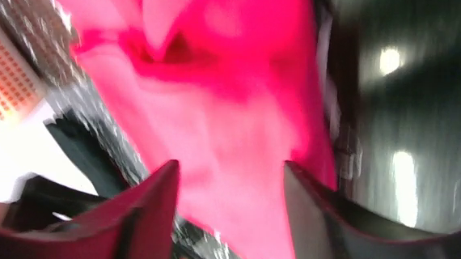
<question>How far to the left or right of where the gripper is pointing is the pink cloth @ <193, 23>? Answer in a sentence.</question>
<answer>For the fingers to line up with the pink cloth @ <193, 23>, the hand should shift 0.015 m left.</answer>
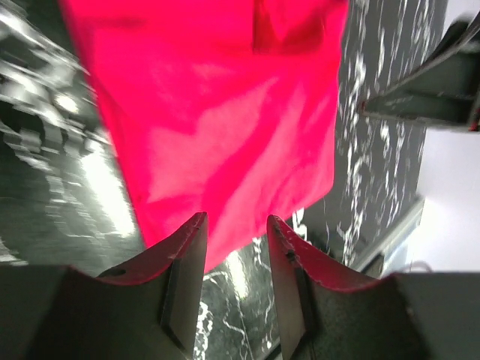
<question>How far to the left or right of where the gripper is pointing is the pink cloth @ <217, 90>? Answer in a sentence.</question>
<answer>For the fingers to line up with the pink cloth @ <217, 90>, the hand should shift 0.017 m left.</answer>
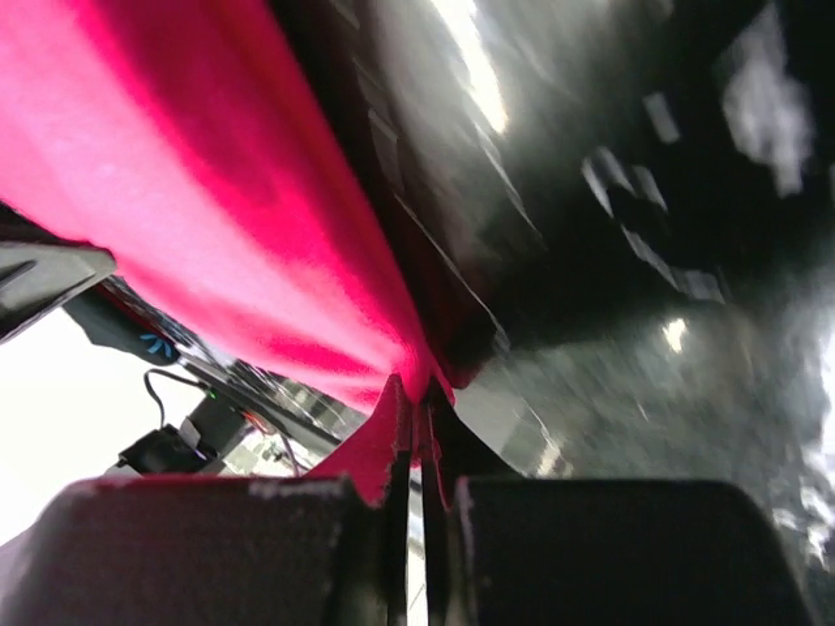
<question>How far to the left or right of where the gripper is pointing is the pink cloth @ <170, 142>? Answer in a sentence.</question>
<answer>For the fingers to line up with the pink cloth @ <170, 142>, the hand should shift 0.050 m left.</answer>
